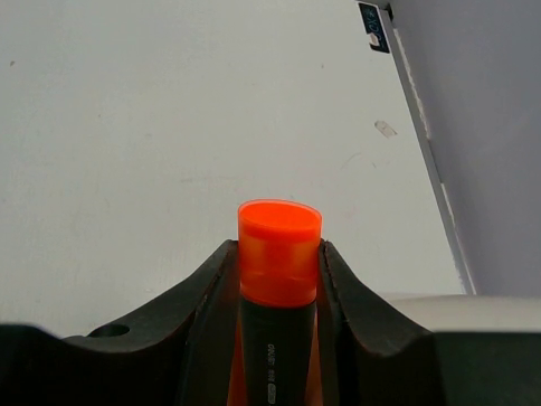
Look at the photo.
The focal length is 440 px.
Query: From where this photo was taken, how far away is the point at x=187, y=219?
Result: 43.6 cm.
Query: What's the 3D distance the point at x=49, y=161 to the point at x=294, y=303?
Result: 36.0 cm.
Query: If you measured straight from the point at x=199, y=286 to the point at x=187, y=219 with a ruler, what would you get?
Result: 34.1 cm.
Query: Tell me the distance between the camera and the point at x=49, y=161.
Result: 42.2 cm.
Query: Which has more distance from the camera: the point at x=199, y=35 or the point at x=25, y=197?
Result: The point at x=199, y=35.
